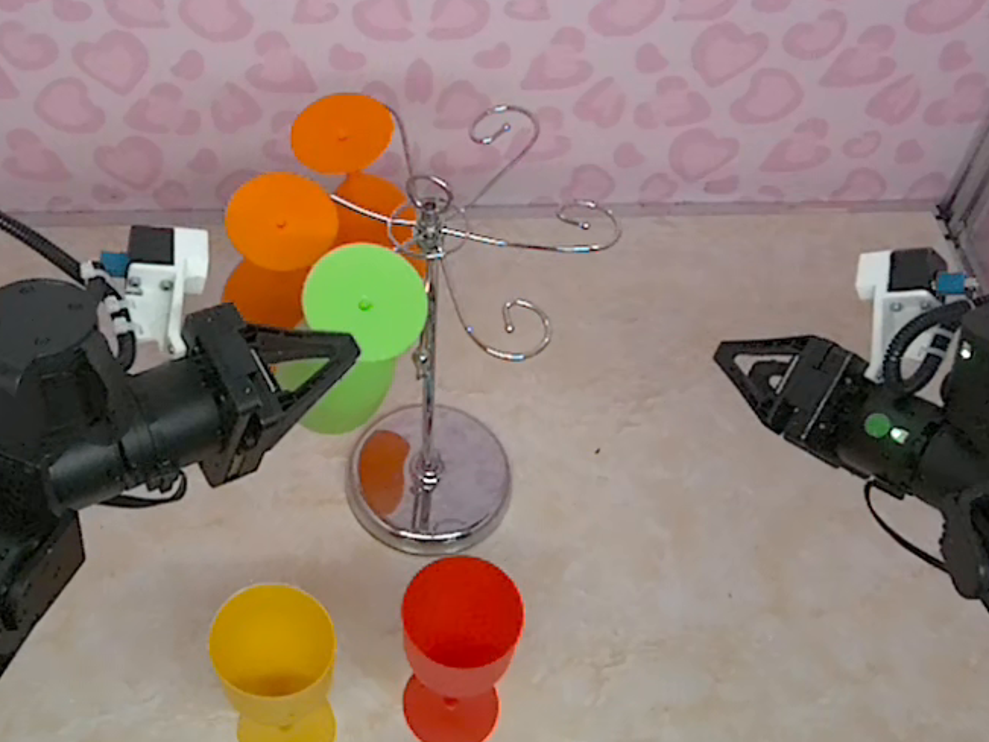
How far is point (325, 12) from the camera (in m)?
1.076
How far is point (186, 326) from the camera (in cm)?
60.2
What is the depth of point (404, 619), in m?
0.765
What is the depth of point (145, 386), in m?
0.596
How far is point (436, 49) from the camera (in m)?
1.109
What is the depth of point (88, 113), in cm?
115.7
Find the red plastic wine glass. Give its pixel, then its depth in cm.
(461, 621), 76.4 cm
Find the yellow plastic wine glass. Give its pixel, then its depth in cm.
(269, 643), 80.4 cm
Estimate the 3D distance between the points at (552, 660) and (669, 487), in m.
0.204
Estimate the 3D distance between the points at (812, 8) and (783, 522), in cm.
48.1
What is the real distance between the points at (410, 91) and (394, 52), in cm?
5.3
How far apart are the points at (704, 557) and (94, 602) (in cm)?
51.9
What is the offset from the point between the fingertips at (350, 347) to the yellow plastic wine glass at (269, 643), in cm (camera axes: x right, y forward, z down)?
-5.8, 13.5, 21.4
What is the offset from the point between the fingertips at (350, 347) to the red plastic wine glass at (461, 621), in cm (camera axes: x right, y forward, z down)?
7.4, 9.4, 18.7
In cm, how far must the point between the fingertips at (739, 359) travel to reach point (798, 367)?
7.1
